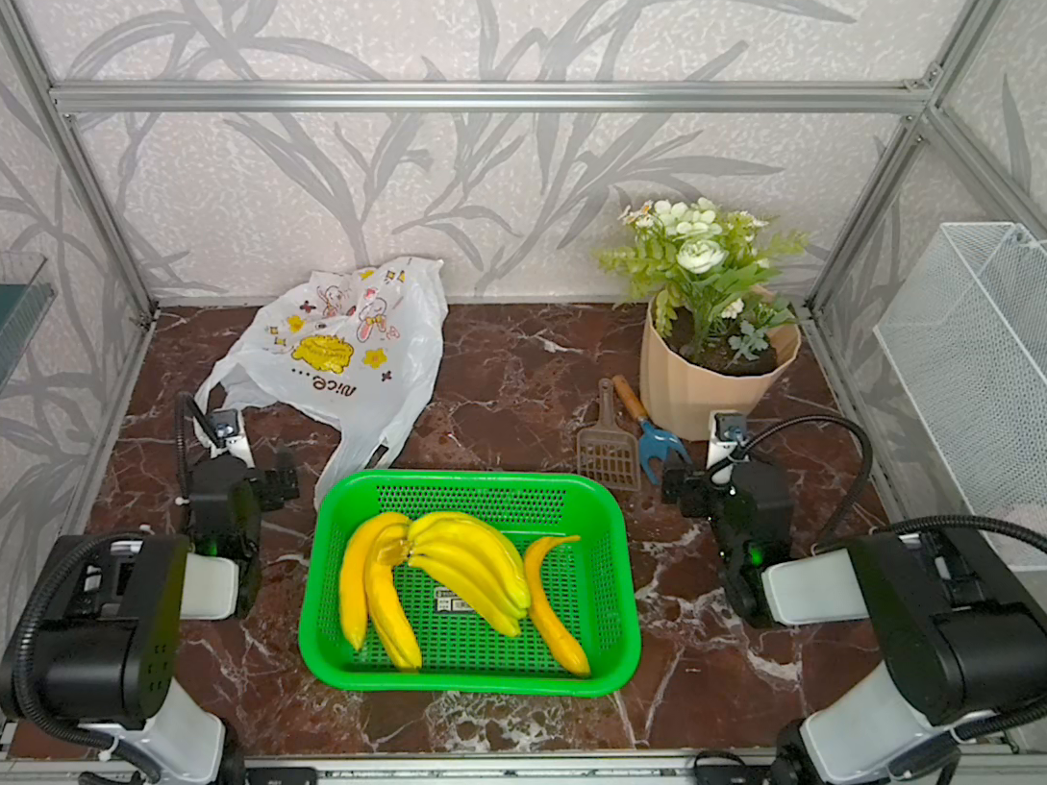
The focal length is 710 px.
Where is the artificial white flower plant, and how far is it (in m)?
(703, 266), 0.860 m
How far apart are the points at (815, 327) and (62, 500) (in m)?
1.253
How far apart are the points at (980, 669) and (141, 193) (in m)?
1.137
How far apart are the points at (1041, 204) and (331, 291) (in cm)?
95.8
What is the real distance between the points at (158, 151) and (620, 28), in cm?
67.2
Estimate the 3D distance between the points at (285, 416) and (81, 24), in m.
0.583
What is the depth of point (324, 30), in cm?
91.2
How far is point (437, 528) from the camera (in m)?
0.870
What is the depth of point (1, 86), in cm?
89.2
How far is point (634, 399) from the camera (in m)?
1.074
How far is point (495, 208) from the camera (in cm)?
113.0
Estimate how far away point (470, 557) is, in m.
0.861
